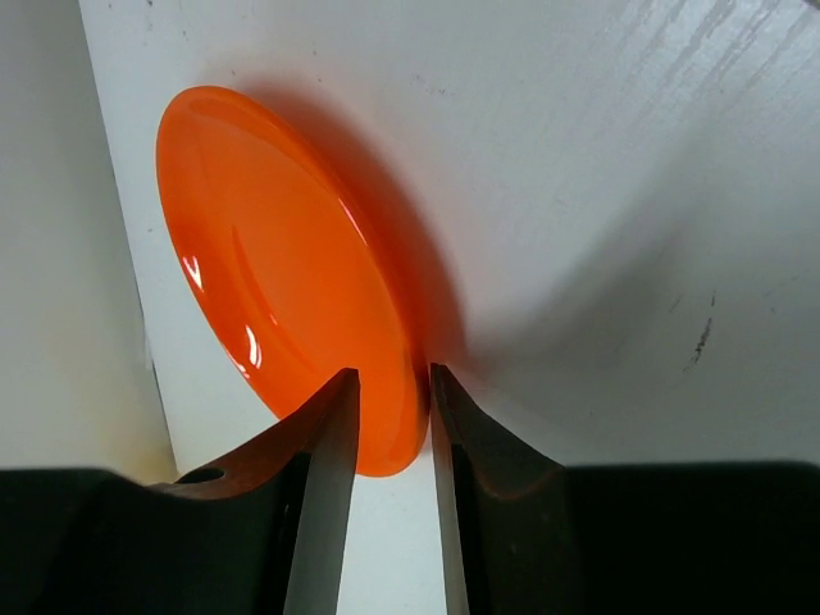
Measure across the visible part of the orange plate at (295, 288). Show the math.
Physical span ≈ 14.9 cm
Edge pixels: (187, 89), (399, 470)
Apparent span = √((399 - 187)² + (470 - 89)²) = 436 px
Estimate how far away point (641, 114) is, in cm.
9.0
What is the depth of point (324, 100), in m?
0.146
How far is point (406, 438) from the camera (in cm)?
17.7
